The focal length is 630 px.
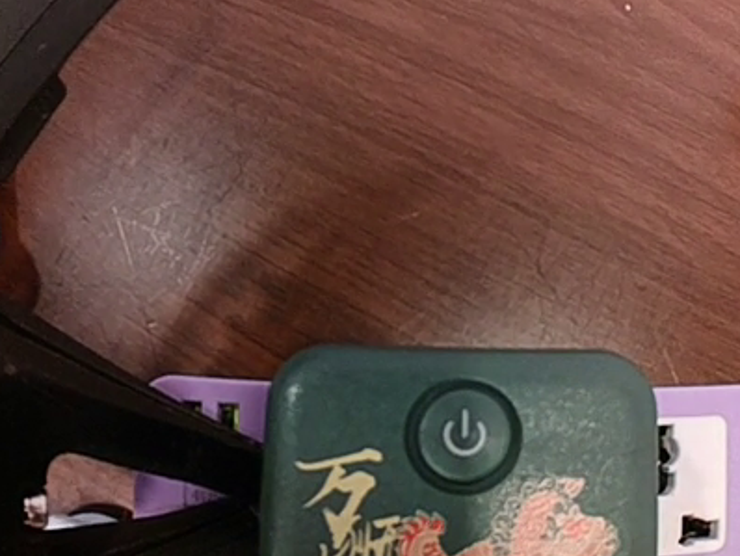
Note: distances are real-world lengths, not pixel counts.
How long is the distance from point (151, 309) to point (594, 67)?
0.160 metres

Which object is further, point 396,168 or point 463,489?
point 396,168

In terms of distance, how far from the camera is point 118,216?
0.194m

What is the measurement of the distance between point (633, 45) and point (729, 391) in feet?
0.398

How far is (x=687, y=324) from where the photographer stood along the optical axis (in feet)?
0.553

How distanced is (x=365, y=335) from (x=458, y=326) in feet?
0.086

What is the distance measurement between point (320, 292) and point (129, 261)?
0.063 metres

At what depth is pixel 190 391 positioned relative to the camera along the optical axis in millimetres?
148

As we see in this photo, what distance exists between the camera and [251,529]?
4.80 inches

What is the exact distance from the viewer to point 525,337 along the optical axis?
17.3 cm

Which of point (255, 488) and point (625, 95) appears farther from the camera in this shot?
point (625, 95)

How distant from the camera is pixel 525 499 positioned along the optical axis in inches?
3.02

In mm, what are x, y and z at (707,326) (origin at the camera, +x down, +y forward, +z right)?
(15, 168, 99)

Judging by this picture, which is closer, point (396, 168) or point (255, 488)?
point (255, 488)

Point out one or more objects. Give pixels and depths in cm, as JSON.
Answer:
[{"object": "bench", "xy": [398, 101], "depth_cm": 19.3}, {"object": "green plug cube", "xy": [458, 545], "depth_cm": 7.6}]

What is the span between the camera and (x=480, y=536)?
7.6cm

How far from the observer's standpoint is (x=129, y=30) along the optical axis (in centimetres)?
21.2

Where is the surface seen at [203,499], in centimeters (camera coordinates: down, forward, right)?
(5.2, 14.0, -4.0)
